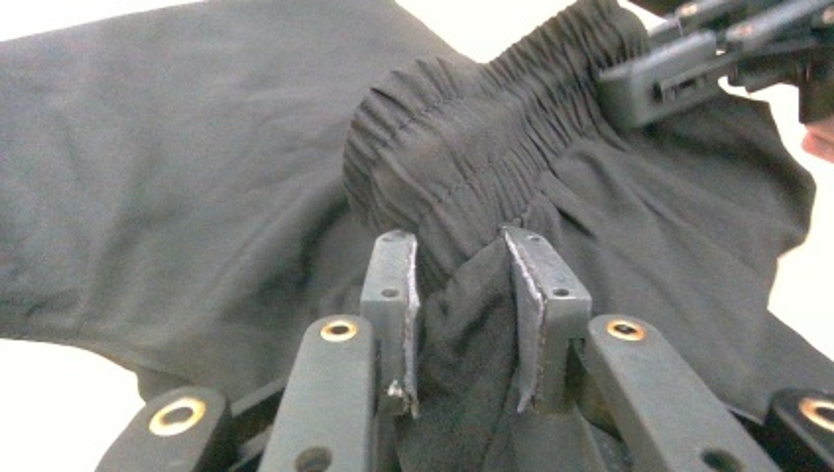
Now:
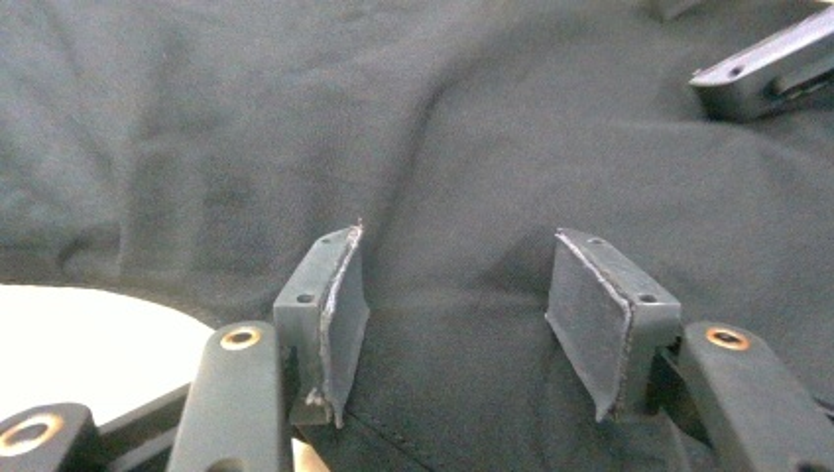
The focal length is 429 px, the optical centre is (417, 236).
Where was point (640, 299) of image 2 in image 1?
moved
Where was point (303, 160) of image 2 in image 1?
hidden
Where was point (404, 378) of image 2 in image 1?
out of view
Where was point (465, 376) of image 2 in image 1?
out of view
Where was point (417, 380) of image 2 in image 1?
out of view
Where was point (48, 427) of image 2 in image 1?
on the gripper
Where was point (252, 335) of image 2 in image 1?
on the gripper
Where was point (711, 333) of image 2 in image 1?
on the gripper
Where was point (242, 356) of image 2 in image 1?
on the gripper
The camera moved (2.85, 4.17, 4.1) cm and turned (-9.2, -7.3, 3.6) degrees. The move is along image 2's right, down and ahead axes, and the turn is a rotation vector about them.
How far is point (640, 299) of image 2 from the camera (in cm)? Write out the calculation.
Same point in image 1: it moved, so can't triangulate
Estimated depth ≈ 7.1 cm
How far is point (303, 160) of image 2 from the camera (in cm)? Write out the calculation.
Same point in image 1: hidden, so can't triangulate
Estimated depth ≈ 13.8 cm
